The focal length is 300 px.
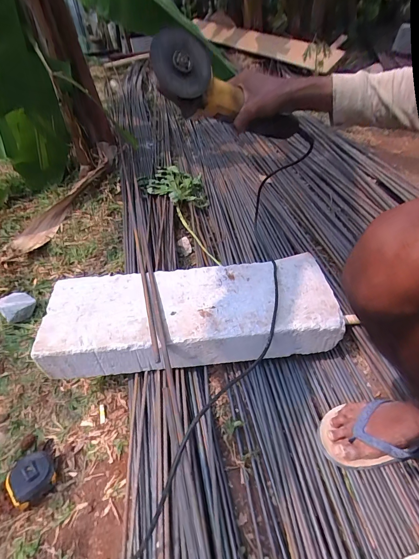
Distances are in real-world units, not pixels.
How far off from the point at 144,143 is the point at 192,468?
1486 millimetres

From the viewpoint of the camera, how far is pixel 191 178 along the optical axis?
4.033 ft

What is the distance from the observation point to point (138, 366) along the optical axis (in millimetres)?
614

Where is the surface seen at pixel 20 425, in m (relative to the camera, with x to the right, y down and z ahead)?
(-0.418, 0.323, 0.672)

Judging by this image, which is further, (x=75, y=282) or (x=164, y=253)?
(x=164, y=253)

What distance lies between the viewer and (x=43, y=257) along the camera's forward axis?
1103mm

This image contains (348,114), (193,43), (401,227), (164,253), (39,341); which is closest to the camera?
(401,227)

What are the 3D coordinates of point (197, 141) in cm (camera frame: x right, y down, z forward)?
(-6.6, -74.5, 165.0)

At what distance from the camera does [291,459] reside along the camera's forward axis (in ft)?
1.789

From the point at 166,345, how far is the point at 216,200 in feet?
2.498

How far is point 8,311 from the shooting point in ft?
2.856

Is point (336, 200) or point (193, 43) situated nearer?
point (193, 43)

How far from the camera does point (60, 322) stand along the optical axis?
606 mm

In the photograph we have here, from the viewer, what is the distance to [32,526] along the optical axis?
1.746 feet

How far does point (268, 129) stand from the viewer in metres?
0.556

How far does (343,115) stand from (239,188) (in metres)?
0.761

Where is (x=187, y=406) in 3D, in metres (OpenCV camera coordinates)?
(-0.043, 0.253, 0.609)

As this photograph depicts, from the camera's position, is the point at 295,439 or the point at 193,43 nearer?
the point at 193,43

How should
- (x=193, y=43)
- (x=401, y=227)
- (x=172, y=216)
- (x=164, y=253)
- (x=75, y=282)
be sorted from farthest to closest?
(x=172, y=216)
(x=164, y=253)
(x=75, y=282)
(x=193, y=43)
(x=401, y=227)

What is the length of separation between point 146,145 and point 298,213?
876 millimetres

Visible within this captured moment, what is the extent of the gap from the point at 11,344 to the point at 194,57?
2.705ft

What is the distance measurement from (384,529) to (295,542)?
15.0 centimetres

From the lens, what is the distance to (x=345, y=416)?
0.563m
